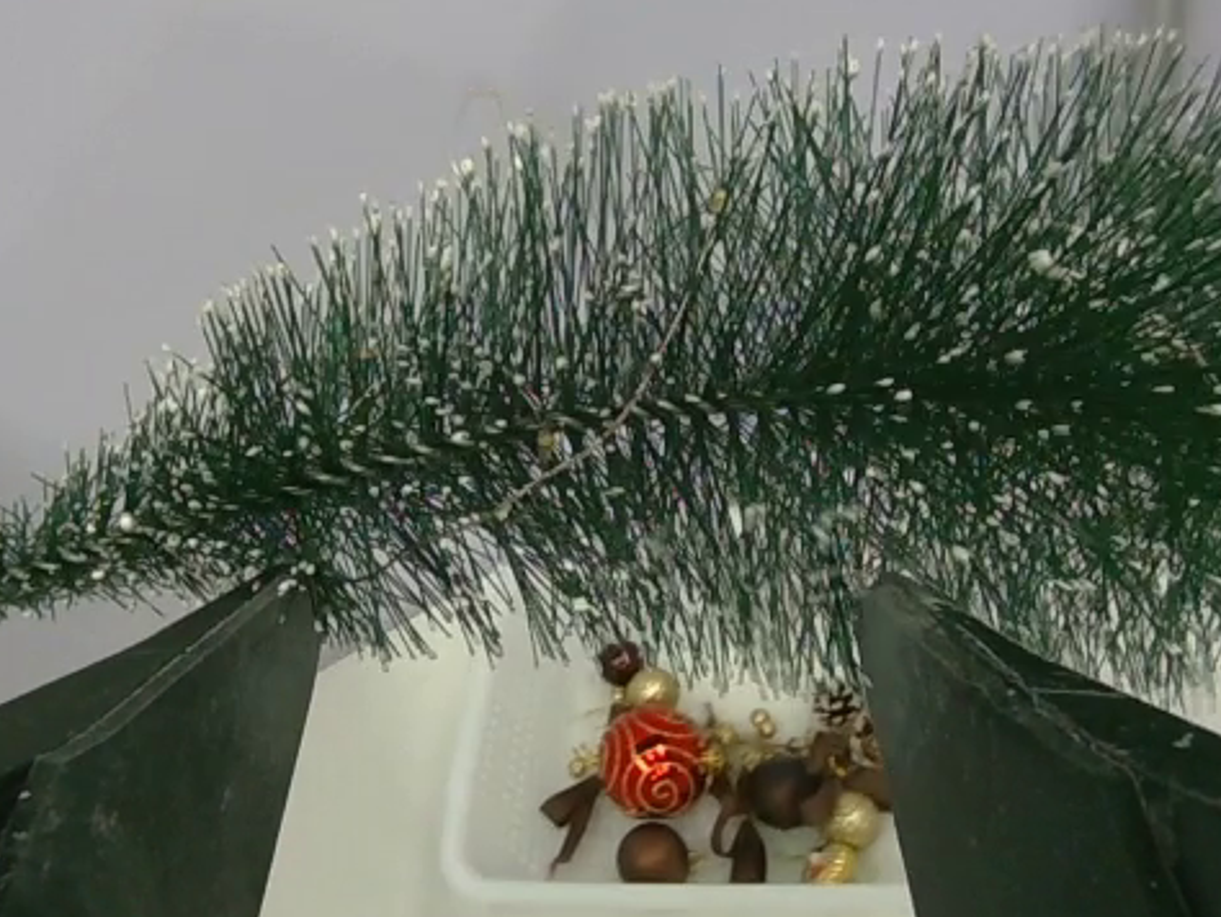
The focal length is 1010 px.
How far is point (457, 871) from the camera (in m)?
0.609
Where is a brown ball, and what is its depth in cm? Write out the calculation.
Pixel: (653, 853)
Edges: (616, 852), (689, 852)
Apparent size = 689 - 616 = 73 px
Real size ≈ 4.7 cm
Distance = focal length * real size / apparent size = 1010 * 4.7 / 73 = 65.0 cm
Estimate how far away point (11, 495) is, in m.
0.692
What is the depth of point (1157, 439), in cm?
15.0
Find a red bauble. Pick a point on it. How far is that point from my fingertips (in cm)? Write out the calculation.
Where the fingertips would meet: pixel (583, 597), depth ≈ 14.9 cm
Red bauble: pixel (653, 761), depth ≈ 65.9 cm
Ahead = object depth - fingertip depth = 65.9 - 14.9 = 51.0 cm
Right of the fingertips ≈ 4.9 cm
Down from the fingertips ≈ 17.3 cm
Total distance = sqrt(ahead^2 + right^2 + down^2) = sqrt(51.0^2 + 4.9^2 + 17.3^2) = 54.1 cm
